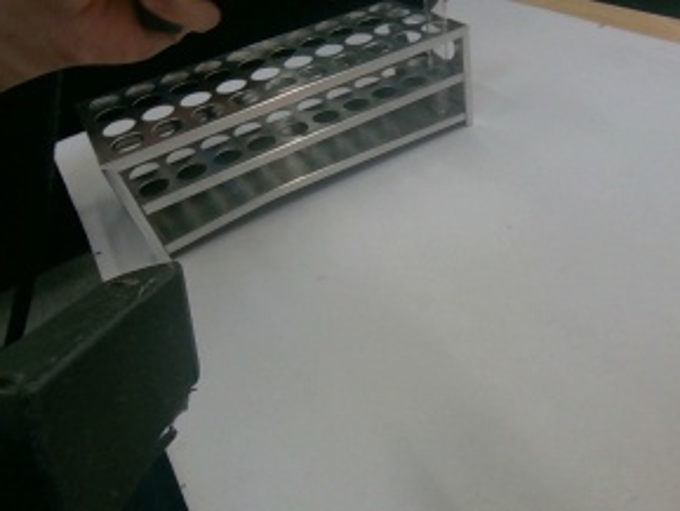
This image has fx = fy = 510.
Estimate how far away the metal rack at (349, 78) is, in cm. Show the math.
Real span ≈ 24.2 cm
Opposite edges: (111, 185), (467, 42)
Apparent span = √((467 - 111)² + (185 - 42)²) = 384 px
Depth = focal length × real span / apparent span = 510 × 24.2 / 384 = 32.1 cm
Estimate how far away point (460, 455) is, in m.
0.20
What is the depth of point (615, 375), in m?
0.22
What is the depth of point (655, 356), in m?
0.22
